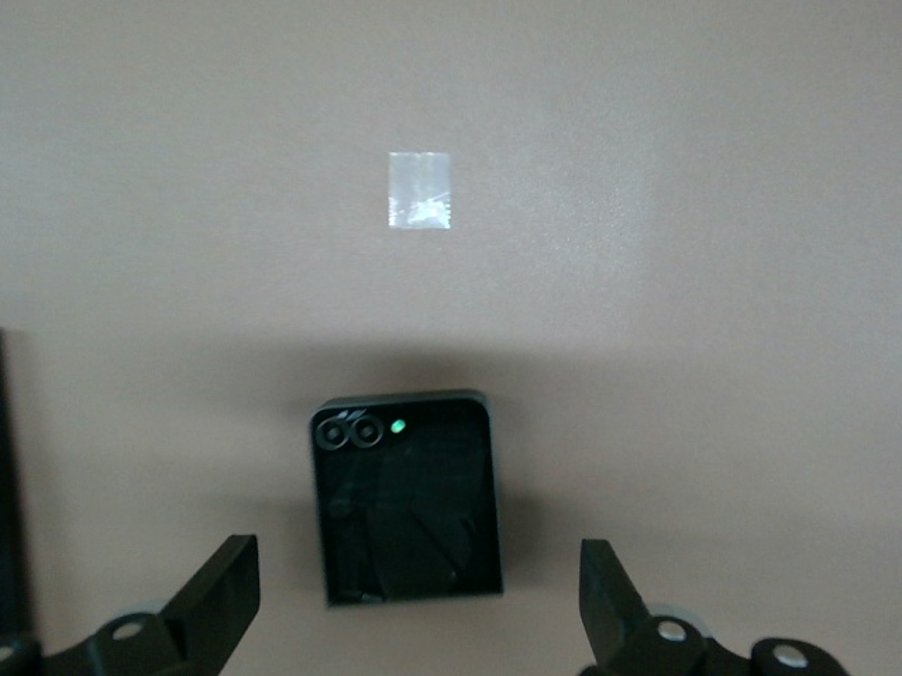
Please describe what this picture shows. A black phone and a small clear plastic piece lie on a plain pale surface, with the dark jaws of a gripper visible at the lower edge.
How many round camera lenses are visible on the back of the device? There are two round camera lenses visible.
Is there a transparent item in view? Yes, there is a small transparent plastic item in view.
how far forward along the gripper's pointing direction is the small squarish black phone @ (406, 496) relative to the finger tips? 4 centimetres
